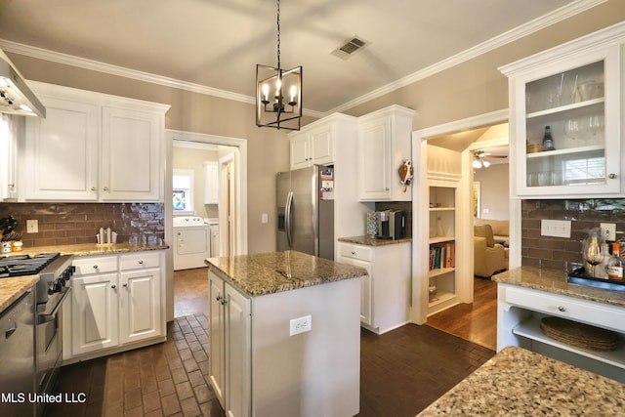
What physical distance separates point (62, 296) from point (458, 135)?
4158 millimetres

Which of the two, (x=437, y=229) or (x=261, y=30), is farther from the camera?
(x=437, y=229)

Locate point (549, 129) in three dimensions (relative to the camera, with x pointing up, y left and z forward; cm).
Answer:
(55, -163, 198)

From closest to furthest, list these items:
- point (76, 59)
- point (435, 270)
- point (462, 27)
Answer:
point (462, 27) → point (76, 59) → point (435, 270)

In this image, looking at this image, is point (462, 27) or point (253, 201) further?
point (253, 201)

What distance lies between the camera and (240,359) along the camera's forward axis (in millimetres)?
1491

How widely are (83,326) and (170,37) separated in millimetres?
2523

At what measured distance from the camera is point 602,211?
1.91 m

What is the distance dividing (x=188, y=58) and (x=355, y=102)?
212 centimetres

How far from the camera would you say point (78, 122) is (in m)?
2.53

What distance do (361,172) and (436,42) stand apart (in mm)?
1447

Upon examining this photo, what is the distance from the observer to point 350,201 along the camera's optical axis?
3.38 meters

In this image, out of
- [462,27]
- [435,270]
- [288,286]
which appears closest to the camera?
[288,286]

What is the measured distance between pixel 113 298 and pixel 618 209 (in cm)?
379

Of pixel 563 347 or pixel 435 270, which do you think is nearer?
pixel 563 347

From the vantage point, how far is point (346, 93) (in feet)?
12.3

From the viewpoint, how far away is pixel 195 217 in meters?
6.29

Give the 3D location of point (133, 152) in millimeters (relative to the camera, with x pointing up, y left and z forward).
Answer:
(534, 1720, 2764)

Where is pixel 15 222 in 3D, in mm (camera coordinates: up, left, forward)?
(-118, 2570, 2488)

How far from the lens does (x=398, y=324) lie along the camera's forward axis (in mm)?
3148

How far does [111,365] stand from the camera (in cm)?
237

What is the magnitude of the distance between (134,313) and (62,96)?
1.97 metres

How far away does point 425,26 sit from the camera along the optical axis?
2.35 m
